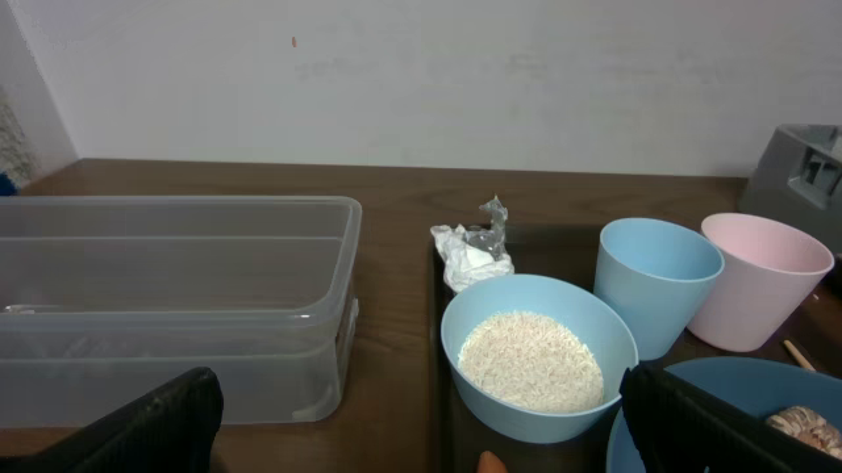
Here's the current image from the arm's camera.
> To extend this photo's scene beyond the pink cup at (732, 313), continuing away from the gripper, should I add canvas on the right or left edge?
right
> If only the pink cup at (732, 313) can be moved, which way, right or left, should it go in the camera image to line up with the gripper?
left
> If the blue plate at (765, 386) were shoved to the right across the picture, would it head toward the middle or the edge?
the edge
